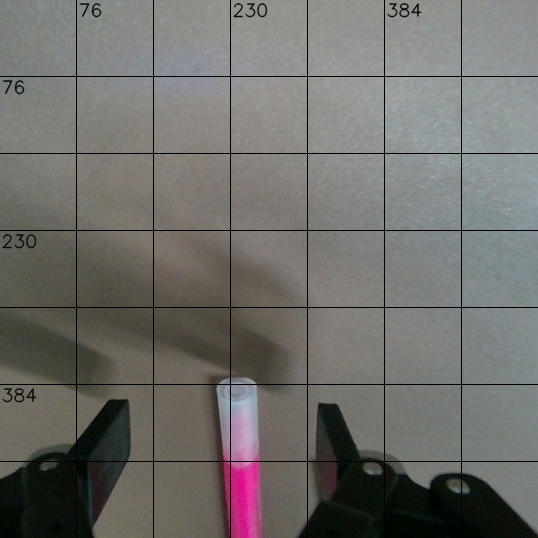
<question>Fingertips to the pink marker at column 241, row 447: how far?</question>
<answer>About 1.4 centimeters.</answer>
